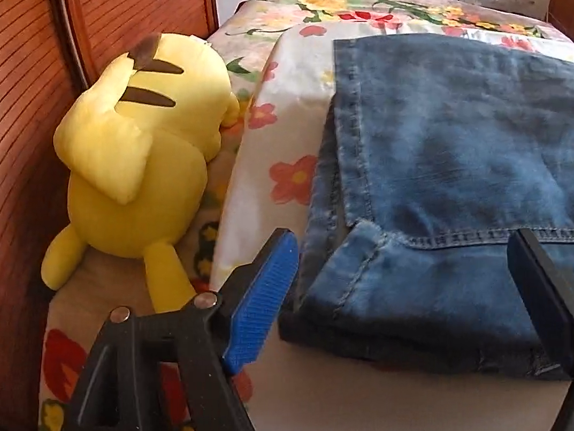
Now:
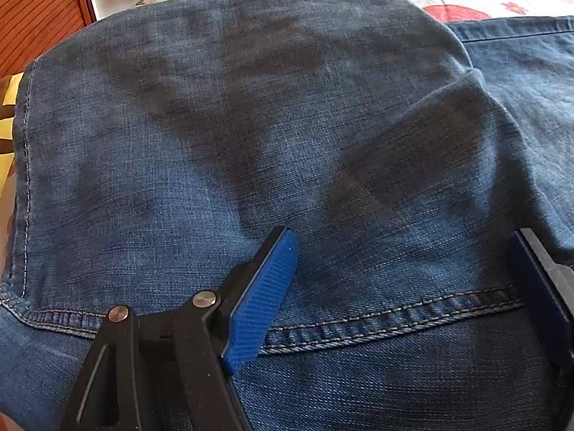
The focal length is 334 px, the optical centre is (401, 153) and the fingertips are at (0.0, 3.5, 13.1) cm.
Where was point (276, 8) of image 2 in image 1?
[549, 70]
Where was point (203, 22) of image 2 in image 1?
[507, 65]
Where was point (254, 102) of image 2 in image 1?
[547, 126]
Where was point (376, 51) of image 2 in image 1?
out of view
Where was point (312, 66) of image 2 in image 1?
out of view
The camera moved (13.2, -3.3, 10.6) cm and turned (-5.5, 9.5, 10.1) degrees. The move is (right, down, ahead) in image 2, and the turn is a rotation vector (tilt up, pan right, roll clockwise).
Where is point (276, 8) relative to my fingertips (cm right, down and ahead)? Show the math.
Same point in image 1: (549, 70)
Lens distortion: too large to triangulate
Depth ≈ 16.8 cm
Right of the camera ≈ -7.1 cm
Down from the camera ≈ -8.2 cm
Offset = (right, down, depth) - fingertips = (-7.1, -8.2, 16.8) - (0.0, 3.5, 13.1) = (-7.1, -11.7, 3.7) cm
Between the fingers? no
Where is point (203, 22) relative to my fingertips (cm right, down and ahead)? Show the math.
Same point in image 1: (507, 65)
Lens distortion: too large to triangulate
Depth ≈ 15.3 cm
Right of the camera ≈ -11.1 cm
Down from the camera ≈ -7.3 cm
Offset = (right, down, depth) - fingertips = (-11.1, -7.3, 15.3) - (0.0, 3.5, 13.1) = (-11.1, -10.8, 2.2) cm
Between the fingers? no
